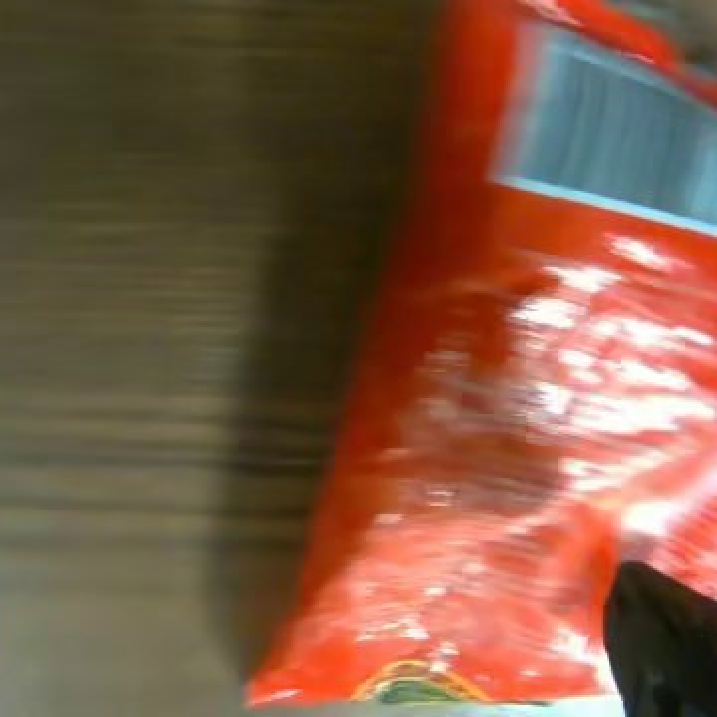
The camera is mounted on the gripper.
Sideways, where's the white barcode label near (642, 150) compared to the fingertips? [cm] -> Right by 5.5 cm.
Sideways, where's the orange snack packet near (602, 379) compared to the fingertips? [cm] -> Right by 5.2 cm.
Determine if the end effector, advanced 5 cm along its pointing direction, would still be short of the orange snack packet near (602, 379). (Y/N) -> N.
What distance along the pointing axis separates the jaws from the white barcode label near (642, 150)? [cm] -> 3.5 cm.
